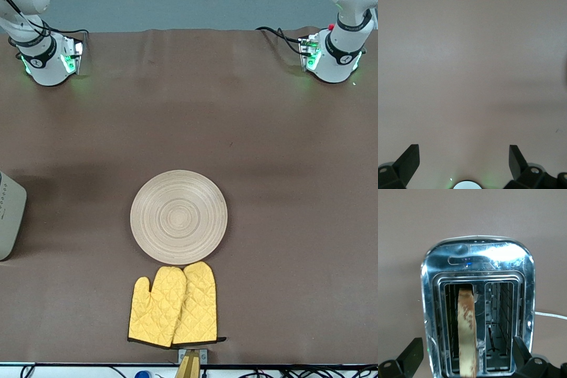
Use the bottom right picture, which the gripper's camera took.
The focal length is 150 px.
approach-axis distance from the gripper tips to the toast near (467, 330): 1cm.
